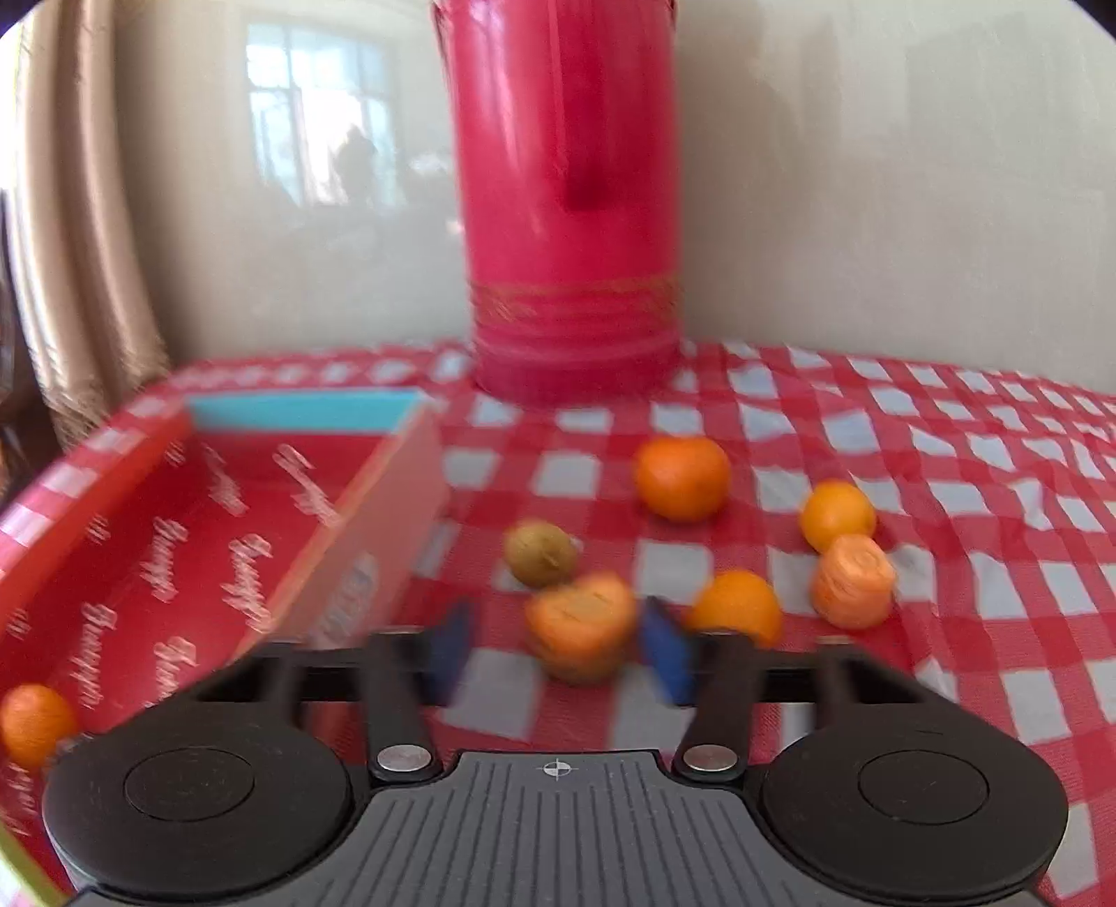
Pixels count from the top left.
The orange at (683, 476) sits 208 mm from the camera.
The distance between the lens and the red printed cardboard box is 238 mm.
